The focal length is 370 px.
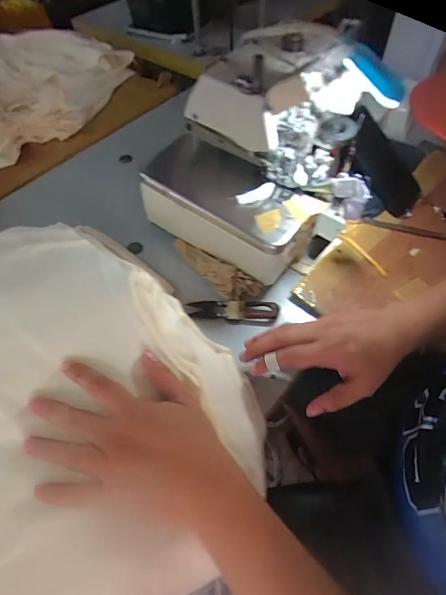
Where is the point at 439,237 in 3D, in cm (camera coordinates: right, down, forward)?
(31.3, -8.6, 52.7)

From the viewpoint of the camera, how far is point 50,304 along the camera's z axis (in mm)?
375

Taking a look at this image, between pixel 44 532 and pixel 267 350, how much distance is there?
0.790ft

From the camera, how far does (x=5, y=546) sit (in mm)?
274

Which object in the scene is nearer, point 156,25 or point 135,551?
point 135,551

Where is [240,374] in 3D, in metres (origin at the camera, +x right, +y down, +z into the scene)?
(0.019, 0.084, 0.402)

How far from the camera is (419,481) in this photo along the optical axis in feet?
1.19

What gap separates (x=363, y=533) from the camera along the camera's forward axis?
480 mm

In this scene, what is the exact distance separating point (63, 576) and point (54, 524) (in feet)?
0.11

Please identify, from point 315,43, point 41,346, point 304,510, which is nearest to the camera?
point 41,346

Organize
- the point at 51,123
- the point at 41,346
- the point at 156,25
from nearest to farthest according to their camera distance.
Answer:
the point at 41,346 → the point at 51,123 → the point at 156,25

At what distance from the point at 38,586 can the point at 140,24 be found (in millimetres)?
1170

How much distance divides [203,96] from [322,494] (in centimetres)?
56.0

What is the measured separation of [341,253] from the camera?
0.51 metres

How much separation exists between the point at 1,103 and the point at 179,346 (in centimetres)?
67.8

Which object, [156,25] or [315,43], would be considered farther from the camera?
[156,25]

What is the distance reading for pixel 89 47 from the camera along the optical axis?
827mm

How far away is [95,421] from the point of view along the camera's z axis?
0.31 meters

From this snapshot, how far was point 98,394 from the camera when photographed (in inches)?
12.75

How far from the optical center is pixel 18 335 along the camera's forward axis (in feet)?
1.16

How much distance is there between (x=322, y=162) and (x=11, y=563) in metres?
0.51

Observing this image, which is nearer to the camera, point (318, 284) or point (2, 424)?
point (2, 424)

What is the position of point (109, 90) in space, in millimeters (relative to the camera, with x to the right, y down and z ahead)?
(-238, -435, 769)
